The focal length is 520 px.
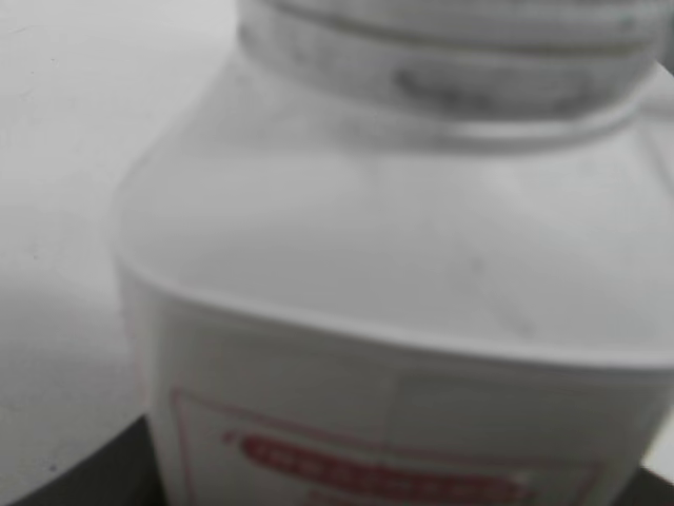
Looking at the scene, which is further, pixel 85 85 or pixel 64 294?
pixel 85 85

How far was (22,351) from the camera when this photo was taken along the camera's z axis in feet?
0.51

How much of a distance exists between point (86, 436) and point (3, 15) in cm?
25.2

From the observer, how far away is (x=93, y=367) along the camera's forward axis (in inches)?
6.15

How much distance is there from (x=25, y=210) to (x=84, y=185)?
24 millimetres

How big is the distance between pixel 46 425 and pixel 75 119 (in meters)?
0.14

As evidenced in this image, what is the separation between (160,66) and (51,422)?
0.648 feet

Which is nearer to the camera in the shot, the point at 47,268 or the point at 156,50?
the point at 47,268

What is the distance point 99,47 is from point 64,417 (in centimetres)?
20.9

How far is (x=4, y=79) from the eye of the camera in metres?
0.24

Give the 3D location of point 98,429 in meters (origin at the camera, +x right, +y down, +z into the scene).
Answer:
(-0.066, 0.052, 0.143)

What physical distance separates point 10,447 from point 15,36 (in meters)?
0.22

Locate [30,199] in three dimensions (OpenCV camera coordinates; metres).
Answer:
(-0.118, -0.015, 0.198)

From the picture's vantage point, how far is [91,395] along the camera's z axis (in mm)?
150

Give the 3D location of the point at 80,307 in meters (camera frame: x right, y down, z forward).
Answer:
(-0.085, 0.022, 0.170)

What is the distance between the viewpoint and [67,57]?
268 mm

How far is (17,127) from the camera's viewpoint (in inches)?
8.79

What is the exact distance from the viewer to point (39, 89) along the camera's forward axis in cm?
24.5

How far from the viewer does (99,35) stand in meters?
0.29

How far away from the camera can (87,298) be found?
173 mm
